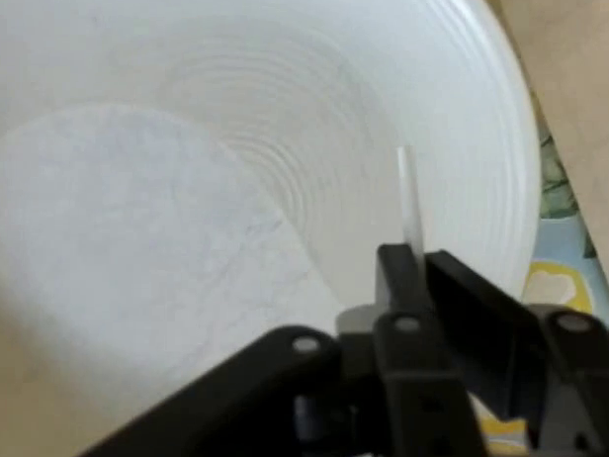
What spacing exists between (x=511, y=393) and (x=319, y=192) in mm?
158

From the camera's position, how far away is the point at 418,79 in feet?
0.84

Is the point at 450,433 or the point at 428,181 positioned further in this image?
the point at 428,181

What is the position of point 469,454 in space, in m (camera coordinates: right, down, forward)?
(0.021, 0.028, 0.092)

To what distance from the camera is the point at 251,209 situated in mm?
259

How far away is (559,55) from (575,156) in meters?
0.18

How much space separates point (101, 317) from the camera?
252 millimetres

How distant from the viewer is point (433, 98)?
0.26 meters

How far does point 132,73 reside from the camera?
0.763 ft

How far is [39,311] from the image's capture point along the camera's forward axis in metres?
0.24

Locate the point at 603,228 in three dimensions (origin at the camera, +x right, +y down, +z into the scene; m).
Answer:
(0.527, 0.000, 1.285)

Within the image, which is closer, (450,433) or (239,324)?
(450,433)

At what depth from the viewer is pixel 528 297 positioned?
1.024ft

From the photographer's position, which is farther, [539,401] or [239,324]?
[239,324]

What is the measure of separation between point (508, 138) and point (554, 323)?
13.9cm

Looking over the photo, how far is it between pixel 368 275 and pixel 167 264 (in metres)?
0.08

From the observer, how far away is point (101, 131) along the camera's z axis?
0.772ft

